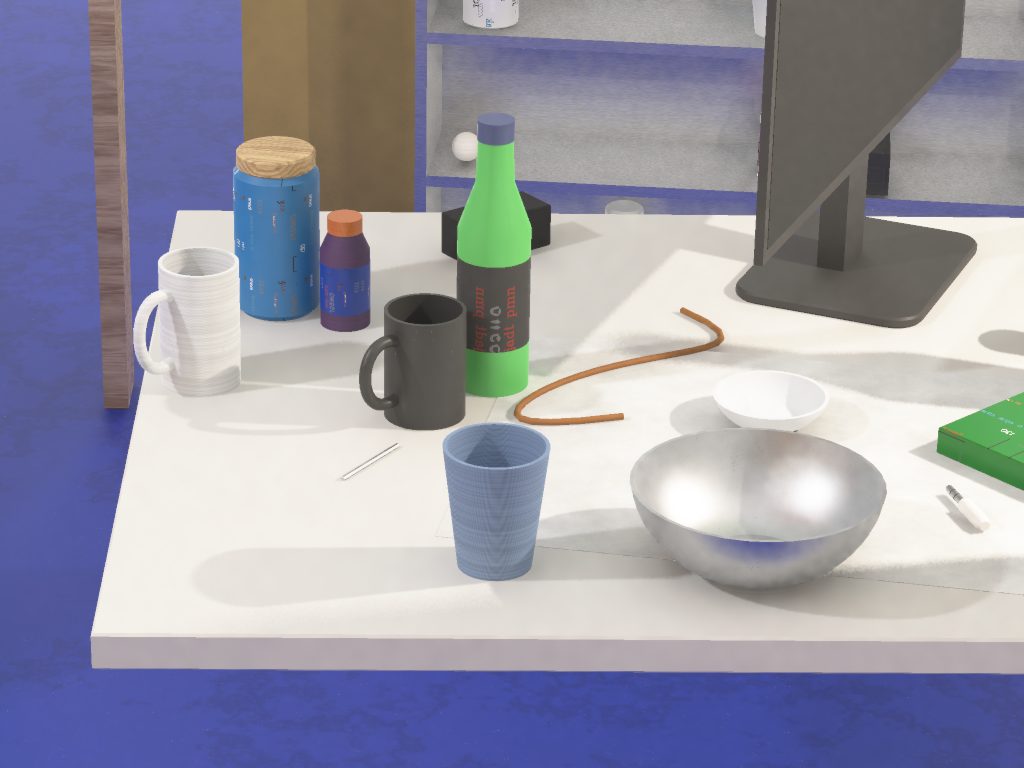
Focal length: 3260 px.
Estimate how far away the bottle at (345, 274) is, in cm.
280.2
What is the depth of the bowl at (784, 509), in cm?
235.1
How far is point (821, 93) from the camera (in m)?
2.700
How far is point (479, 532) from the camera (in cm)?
236.2
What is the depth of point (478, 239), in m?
2.615
